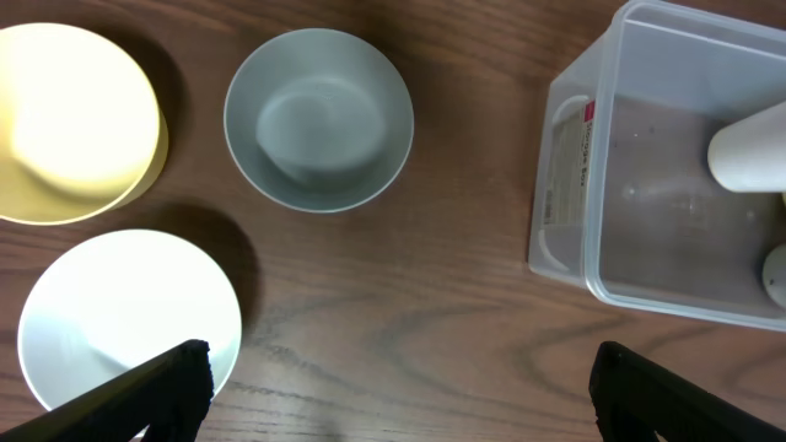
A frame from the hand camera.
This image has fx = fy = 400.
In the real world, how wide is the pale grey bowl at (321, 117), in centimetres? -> 12.1 centimetres
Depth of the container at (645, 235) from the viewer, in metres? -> 0.336 metres
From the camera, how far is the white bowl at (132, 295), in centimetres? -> 27.1 centimetres
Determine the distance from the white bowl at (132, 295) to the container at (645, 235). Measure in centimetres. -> 40.0 centimetres
